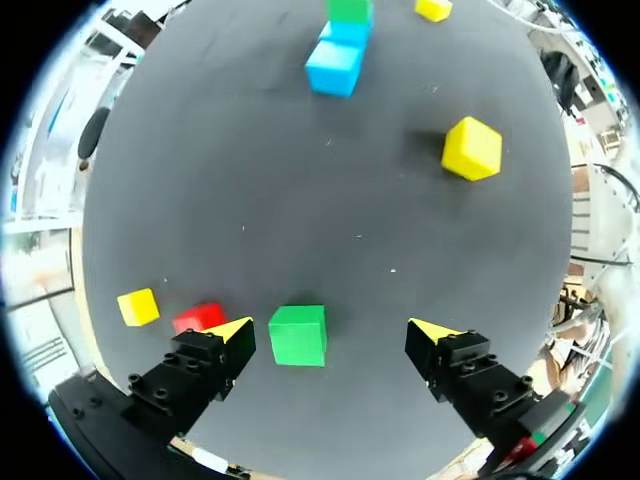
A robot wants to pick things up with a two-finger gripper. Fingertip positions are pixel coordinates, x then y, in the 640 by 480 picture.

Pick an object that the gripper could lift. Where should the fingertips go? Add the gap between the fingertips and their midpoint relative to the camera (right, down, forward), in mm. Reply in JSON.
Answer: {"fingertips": [[266, 329], [341, 326]], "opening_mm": 52, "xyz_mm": [-18, 57, 132]}

